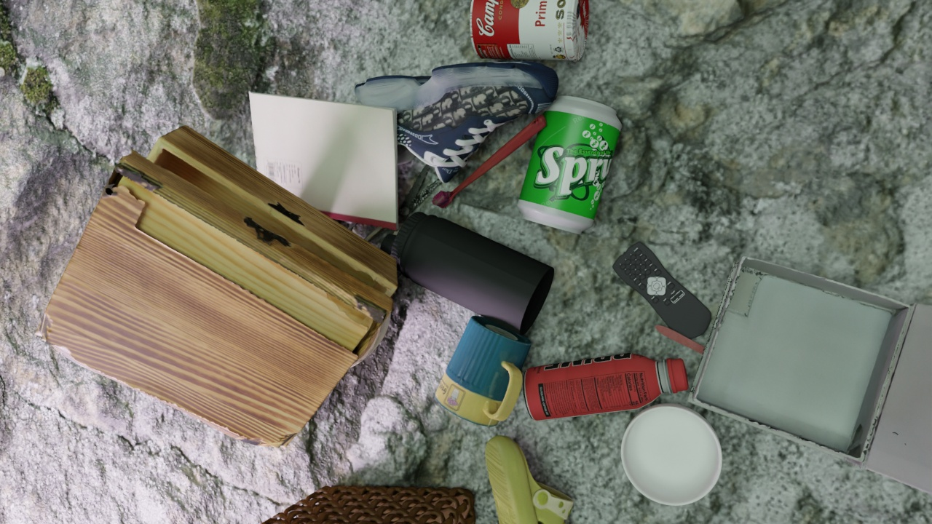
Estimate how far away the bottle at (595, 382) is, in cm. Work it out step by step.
Edge pixels: (523, 394), (686, 372)
Actual span across the view ≈ 18.4 cm
Span in pixels = √((686 - 523)² + (394 - 372)²) = 164 px
Focal length ≈ 670 px
Depth = focal length × actual span / span in pixels = 670 × 18.4 / 164 = 75.2 cm
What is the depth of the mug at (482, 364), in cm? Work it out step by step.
Edge pixels: (509, 324), (465, 420)
Actual span across the view ≈ 12.2 cm
Span in pixels = √((509 - 465)² + (420 - 324)²) = 106 px
Depth = focal length × actual span / span in pixels = 670 × 12.2 / 106 = 77.1 cm
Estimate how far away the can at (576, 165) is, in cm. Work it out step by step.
Edge pixels: (588, 99), (550, 227)
Actual span across the view ≈ 14.9 cm
Span in pixels = √((588 - 550)² + (227 - 99)²) = 134 px
Depth = focal length × actual span / span in pixels = 670 × 14.9 / 134 = 74.5 cm
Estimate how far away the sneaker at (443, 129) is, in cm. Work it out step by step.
Edge pixels: (354, 94), (556, 94)
Actual span across the view ≈ 23.6 cm
Span in pixels = 556 - 354 = 202 px
Depth = focal length × actual span / span in pixels = 670 × 23.6 / 202 = 78.3 cm
